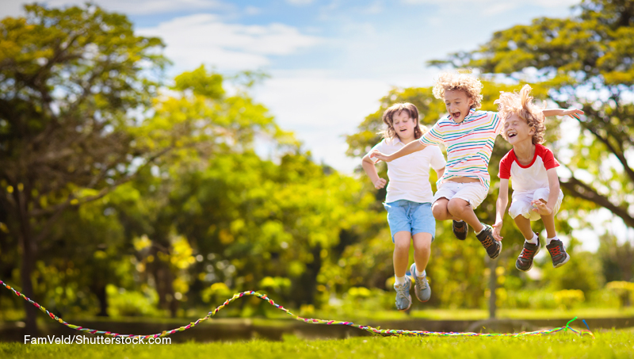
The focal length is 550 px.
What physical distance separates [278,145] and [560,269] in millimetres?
13252

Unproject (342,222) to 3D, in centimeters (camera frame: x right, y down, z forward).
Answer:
(96, 160, 2052)

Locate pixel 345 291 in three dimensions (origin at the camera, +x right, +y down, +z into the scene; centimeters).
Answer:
(117, 453, 2225)

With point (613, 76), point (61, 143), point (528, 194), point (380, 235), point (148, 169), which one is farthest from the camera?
point (380, 235)

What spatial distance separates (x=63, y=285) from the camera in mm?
20234

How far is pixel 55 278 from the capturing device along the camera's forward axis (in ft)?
66.4

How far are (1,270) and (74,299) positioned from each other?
3563 millimetres

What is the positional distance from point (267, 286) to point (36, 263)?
26.8ft

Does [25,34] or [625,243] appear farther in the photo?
[625,243]

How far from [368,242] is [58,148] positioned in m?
13.0

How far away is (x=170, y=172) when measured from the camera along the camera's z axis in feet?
66.2

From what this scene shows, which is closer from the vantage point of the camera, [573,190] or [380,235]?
[573,190]

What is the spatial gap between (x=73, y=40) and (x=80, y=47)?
9.3 inches

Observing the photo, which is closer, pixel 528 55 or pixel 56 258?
pixel 528 55

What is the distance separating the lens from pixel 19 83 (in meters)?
14.5

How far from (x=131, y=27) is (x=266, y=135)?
6123mm

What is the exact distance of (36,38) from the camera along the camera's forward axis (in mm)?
13461

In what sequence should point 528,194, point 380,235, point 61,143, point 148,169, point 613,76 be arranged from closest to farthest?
1. point 528,194
2. point 613,76
3. point 61,143
4. point 148,169
5. point 380,235

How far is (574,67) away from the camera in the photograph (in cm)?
1315

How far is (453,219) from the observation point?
5.37m

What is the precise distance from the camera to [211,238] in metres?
21.2

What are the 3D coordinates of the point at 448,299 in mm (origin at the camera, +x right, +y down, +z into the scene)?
(5272, 4810, 22047)

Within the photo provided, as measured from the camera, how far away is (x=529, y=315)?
1791 cm
